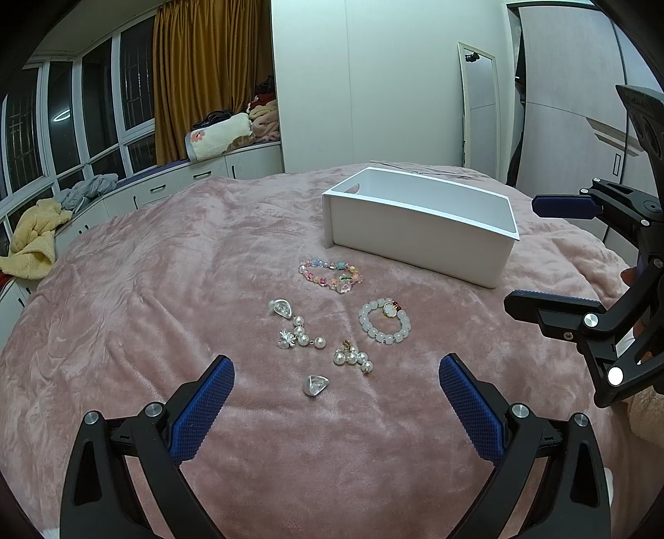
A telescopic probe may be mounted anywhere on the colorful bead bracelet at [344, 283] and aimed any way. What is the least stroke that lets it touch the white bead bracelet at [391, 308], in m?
0.04m.
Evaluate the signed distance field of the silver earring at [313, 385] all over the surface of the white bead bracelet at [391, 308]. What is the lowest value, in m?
0.08m.
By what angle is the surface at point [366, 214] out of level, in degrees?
79°.
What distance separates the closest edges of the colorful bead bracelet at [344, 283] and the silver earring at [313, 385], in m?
0.13m.
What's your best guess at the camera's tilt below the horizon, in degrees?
35°.
